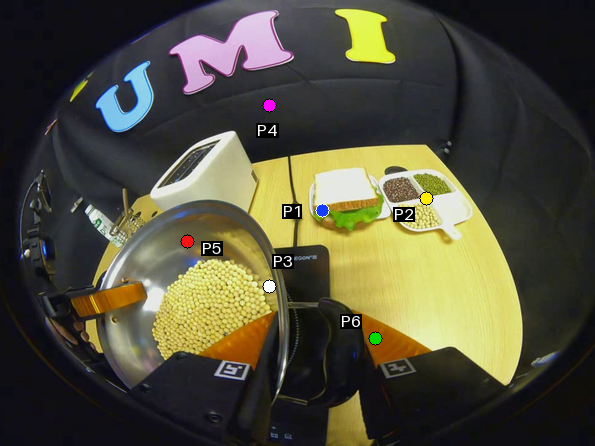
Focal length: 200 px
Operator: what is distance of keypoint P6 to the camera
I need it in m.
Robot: around 0.083m
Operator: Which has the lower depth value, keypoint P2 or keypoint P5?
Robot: keypoint P5
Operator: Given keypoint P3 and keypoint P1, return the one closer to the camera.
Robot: keypoint P3
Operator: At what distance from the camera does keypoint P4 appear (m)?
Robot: around 0.504m
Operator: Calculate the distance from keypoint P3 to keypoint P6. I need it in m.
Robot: around 0.105m
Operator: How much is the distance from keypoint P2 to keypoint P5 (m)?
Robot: around 0.363m
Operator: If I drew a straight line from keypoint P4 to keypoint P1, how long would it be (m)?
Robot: around 0.456m
